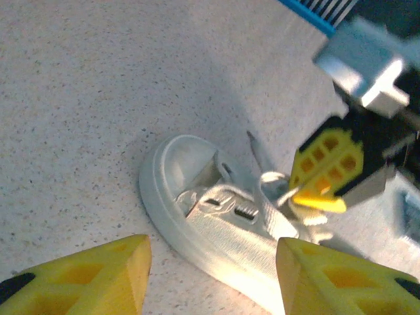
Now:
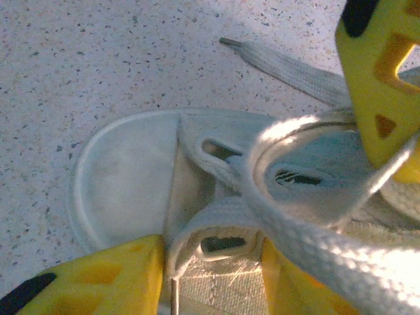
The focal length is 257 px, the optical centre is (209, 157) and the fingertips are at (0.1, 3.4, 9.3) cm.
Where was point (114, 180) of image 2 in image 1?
[184, 153]
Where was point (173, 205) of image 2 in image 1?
[201, 177]
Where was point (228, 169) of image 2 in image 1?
[228, 177]
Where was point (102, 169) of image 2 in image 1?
[181, 147]
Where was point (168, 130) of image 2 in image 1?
[211, 151]
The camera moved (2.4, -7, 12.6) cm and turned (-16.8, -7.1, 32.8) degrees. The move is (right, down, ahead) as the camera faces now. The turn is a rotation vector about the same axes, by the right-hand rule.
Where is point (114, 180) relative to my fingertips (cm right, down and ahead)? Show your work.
Match in image 1: (184, 153)
Lens distortion: small
With the camera's turn undone = (184, 153) rotated by (16.8, 7.1, -32.8) degrees = (194, 85)
Shift in y = 85 - 180 = -95 px
Pixels from centre = 85 - 157 = -72 px
Depth = (focal length * move down - pixels from centre * move ahead) / shift = (257 * (-7) - (-72) * 12.6) / (-95) = (-1799 - (-907.2)) / (-95) = -891.8 / (-95) = 9.4 cm
Right of the camera = (x - centre x) * depth / focal length = (114 - 209) * 9.4 / 257 = -3.5 cm
Down from the camera = (y - centre y) * depth / focal length = (180 - 157) * 9.4 / 257 = 0.8 cm
From the fingertips = (right, down, depth) - fingertips = (-3.5, 0.8, 9.4) - (0.1, 3.4, 9.3) = (-3.6, -2.6, 0.1) cm
If I closed now, would that point be between the fingertips? no
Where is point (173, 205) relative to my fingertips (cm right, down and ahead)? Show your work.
Match in image 1: (201, 177)
Lens distortion: small
With the camera's turn undone = (201, 177) rotated by (16.8, 7.1, -32.8) degrees = (222, 97)
Shift in y = 97 - 205 = -108 px
Pixels from centre = 97 - 157 = -60 px
Depth = (focal length * move down - pixels from centre * move ahead) / shift = (257 * (-7) - (-60) * 12.6) / (-108) = (-1799 - (-756)) / (-108) = -1043 / (-108) = 9.7 cm
Right of the camera = (x - centre x) * depth / focal length = (173 - 209) * 9.7 / 257 = -1.4 cm
Down from the camera = (y - centre y) * depth / focal length = (205 - 157) * 9.7 / 257 = 1.8 cm
From the fingertips = (right, down, depth) - fingertips = (-1.4, 1.8, 9.7) - (0.1, 3.4, 9.3) = (-1.5, -1.6, 0.4) cm
If I closed now, would that point be between the fingertips? maybe
